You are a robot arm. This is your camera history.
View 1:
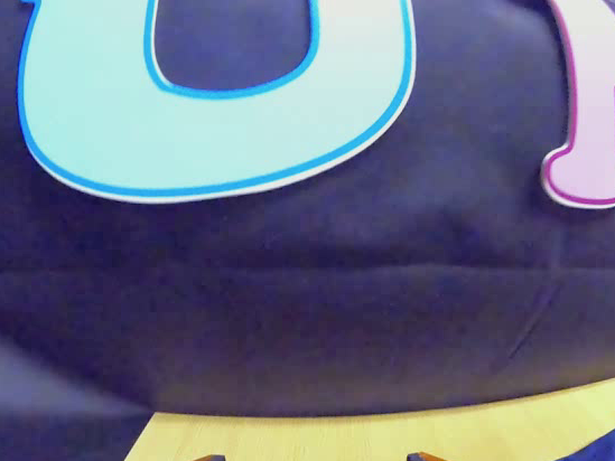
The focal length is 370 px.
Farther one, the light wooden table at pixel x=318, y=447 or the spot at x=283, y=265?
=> the light wooden table at pixel x=318, y=447
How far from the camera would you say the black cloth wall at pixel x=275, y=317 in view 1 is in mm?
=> 316 millimetres
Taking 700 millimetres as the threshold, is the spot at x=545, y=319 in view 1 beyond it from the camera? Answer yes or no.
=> no
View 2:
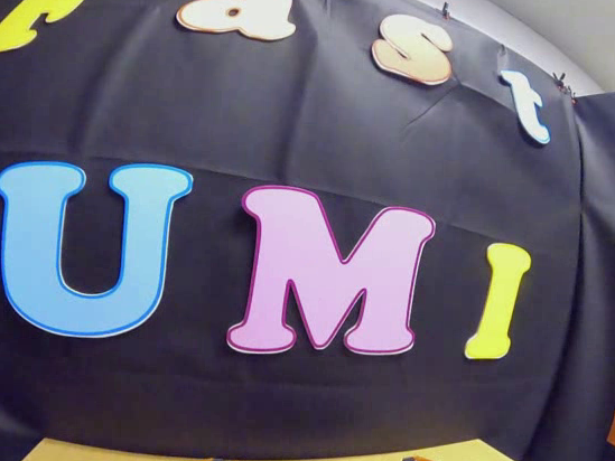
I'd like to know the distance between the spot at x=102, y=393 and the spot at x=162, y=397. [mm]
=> 126 millimetres
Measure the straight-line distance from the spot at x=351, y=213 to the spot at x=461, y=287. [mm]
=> 311 millimetres
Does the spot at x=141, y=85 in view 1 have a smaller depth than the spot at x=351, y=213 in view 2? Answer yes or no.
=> yes
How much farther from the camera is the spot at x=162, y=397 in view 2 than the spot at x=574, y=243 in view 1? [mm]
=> 289 millimetres
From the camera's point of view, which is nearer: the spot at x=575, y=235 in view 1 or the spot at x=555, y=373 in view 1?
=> the spot at x=575, y=235 in view 1
